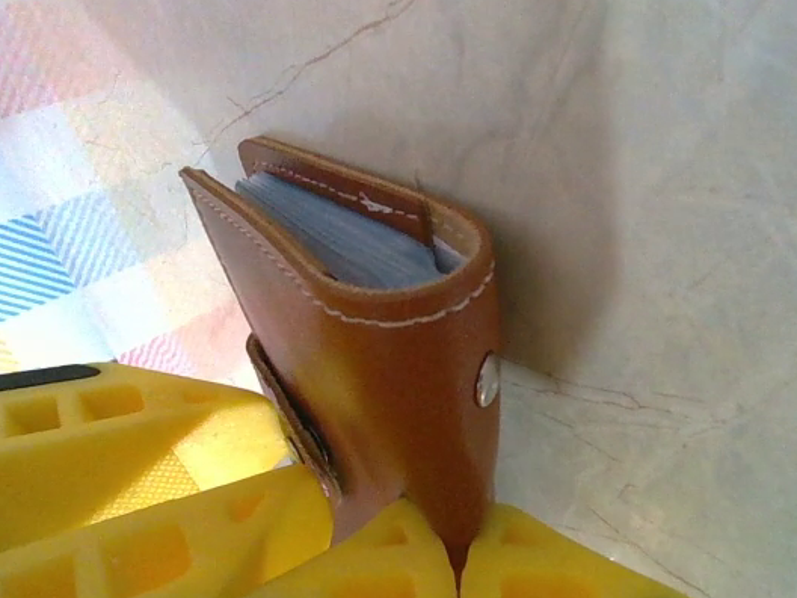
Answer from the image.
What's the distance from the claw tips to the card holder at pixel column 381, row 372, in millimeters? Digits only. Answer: 39
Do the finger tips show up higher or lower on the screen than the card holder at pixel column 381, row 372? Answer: lower
